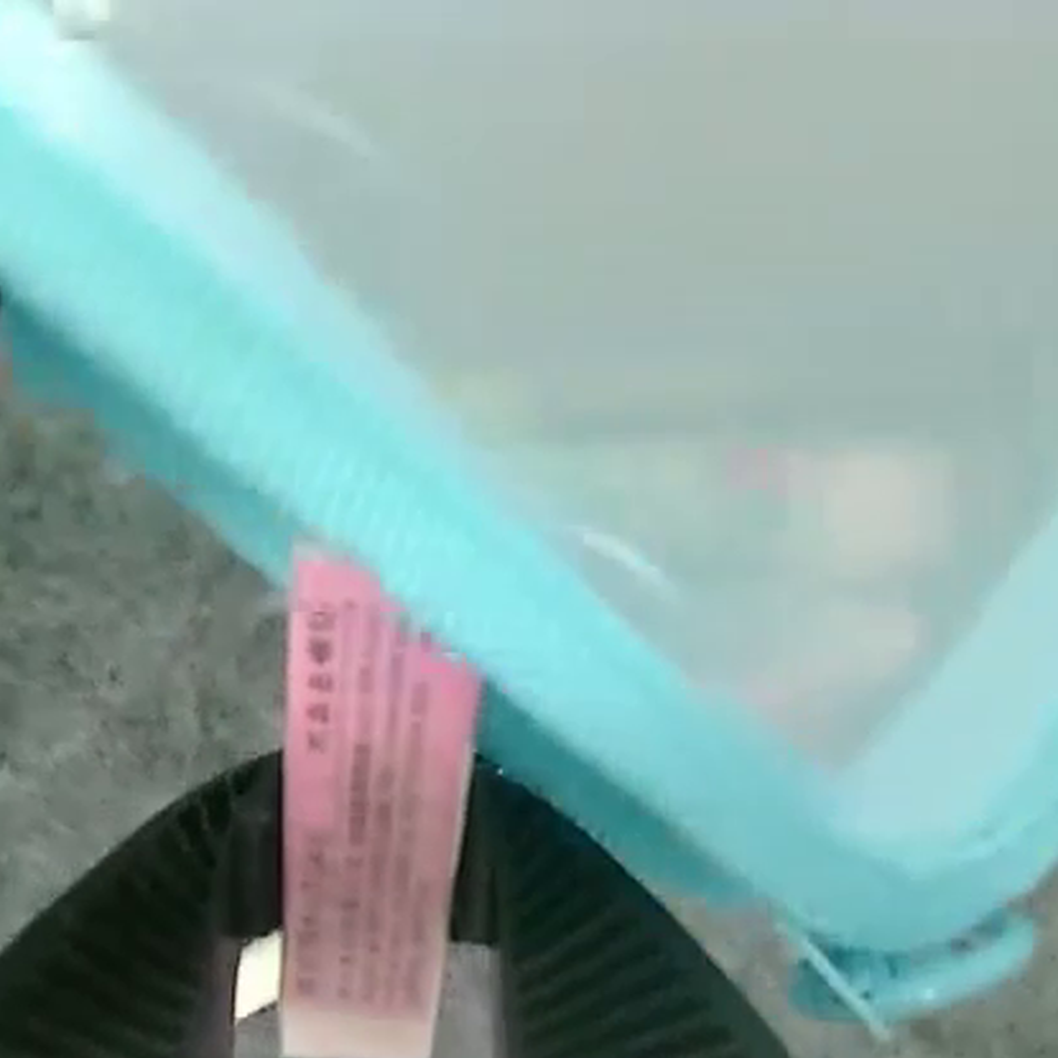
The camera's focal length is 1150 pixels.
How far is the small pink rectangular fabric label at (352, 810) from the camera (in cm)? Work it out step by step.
Physical size ≈ 1.9 cm
Edge pixels: (285, 809), (463, 813)
Size in pixels = sqrt((463 - 285)^2 + (813 - 809)^2) = 178 px
Depth = focal length * physical size / size in pixels = 1150 * 1.9 / 178 = 12.3 cm
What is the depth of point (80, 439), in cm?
19.1
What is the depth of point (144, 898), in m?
0.11
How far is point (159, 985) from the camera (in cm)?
9.6
